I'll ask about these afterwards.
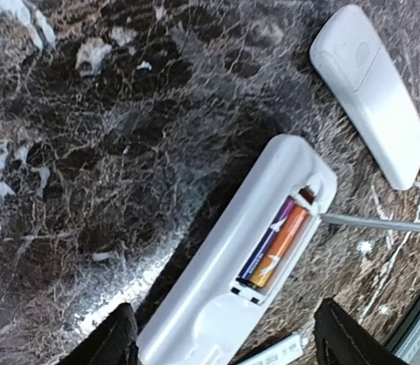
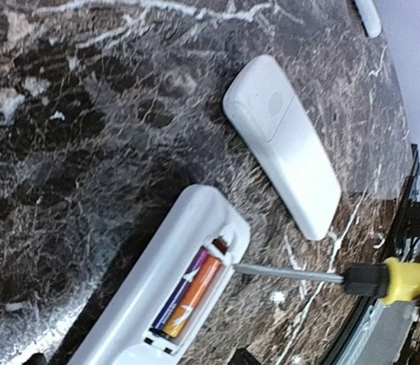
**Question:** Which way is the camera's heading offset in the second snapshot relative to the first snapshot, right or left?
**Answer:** right

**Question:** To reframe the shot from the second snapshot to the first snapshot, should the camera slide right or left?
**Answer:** left

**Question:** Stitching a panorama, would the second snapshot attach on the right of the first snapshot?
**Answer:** yes

